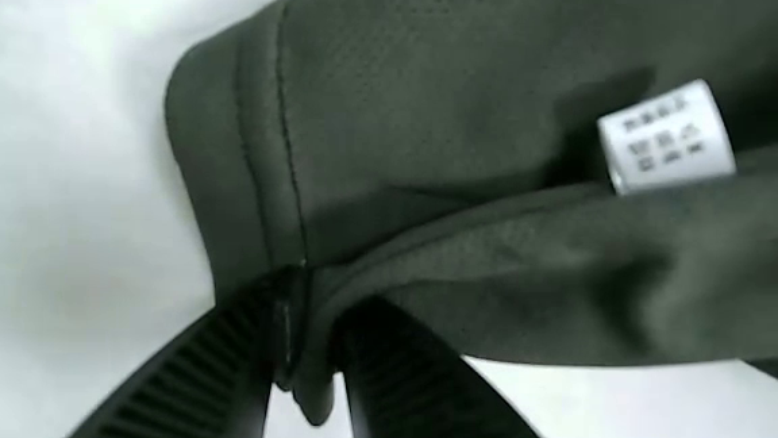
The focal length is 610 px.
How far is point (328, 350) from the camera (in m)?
0.122
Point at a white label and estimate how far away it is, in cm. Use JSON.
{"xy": [666, 138], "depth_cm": 10.3}
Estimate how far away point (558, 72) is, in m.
0.102
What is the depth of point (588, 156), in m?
0.109
